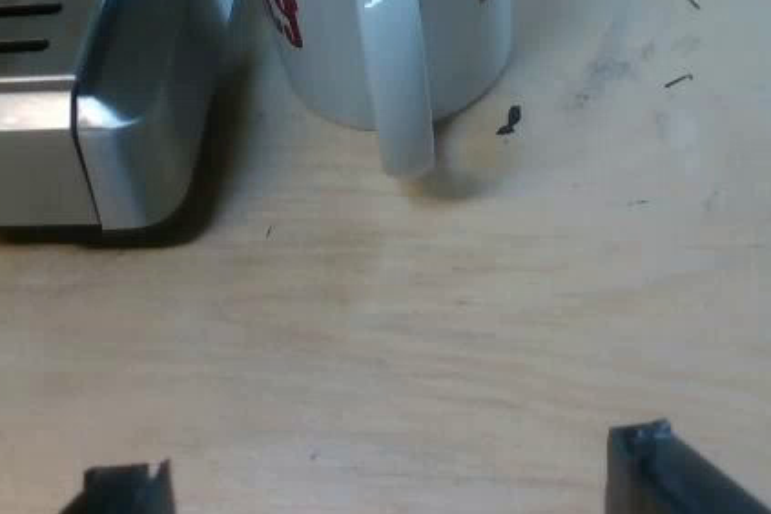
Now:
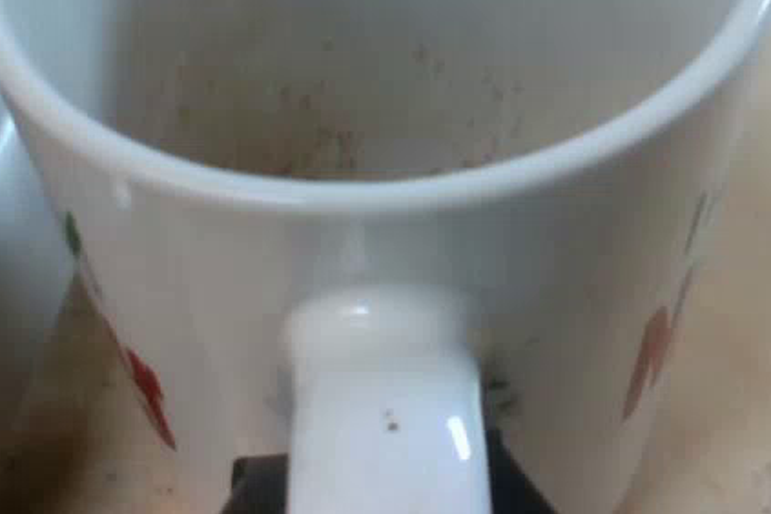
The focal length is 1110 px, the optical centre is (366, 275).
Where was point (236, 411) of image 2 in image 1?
out of view
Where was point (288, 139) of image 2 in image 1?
out of view
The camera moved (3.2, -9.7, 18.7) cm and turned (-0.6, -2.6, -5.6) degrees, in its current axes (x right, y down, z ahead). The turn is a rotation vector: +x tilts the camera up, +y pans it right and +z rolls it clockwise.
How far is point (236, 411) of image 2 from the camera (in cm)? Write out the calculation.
Same point in image 1: out of view, so can't triangulate
Estimated depth ≈ 12.3 cm
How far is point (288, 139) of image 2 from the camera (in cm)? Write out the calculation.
Same point in image 1: out of view, so can't triangulate
Estimated depth ≈ 17.7 cm
